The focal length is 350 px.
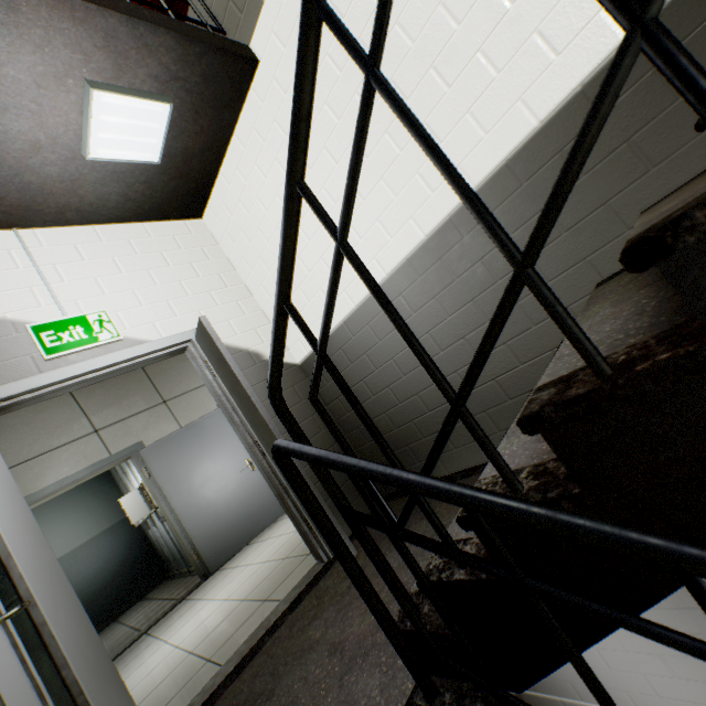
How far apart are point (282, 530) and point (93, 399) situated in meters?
3.37

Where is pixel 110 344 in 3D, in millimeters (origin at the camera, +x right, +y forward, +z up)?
(-1786, 2604, 61)

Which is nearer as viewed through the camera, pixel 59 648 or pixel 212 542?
pixel 59 648

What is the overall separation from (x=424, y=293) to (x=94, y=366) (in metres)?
2.33

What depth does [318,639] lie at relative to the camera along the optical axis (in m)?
1.83

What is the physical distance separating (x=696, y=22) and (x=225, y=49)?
8.36ft

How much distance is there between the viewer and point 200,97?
2.58m

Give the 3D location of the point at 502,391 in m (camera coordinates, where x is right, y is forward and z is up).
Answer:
(0.98, 2.30, -0.25)

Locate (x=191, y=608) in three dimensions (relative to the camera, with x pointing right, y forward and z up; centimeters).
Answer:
(-185, 404, -292)

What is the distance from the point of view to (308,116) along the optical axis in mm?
840

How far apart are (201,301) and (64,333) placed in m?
1.04

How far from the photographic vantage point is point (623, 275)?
4.95 feet

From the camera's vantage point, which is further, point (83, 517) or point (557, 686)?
point (83, 517)

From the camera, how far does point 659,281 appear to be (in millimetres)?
1014

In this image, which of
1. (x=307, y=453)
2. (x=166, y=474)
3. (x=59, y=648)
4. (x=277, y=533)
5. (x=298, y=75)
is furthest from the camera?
(x=166, y=474)

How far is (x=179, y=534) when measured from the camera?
16.4 ft

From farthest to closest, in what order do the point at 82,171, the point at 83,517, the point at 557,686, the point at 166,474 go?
1. the point at 83,517
2. the point at 166,474
3. the point at 557,686
4. the point at 82,171

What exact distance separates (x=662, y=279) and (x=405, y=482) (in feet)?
3.07

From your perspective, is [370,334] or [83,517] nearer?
[370,334]

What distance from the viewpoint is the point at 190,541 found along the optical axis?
5012 mm

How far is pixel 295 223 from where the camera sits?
0.97 meters

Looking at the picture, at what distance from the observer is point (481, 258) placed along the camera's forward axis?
2.11m

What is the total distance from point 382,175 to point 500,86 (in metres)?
0.79
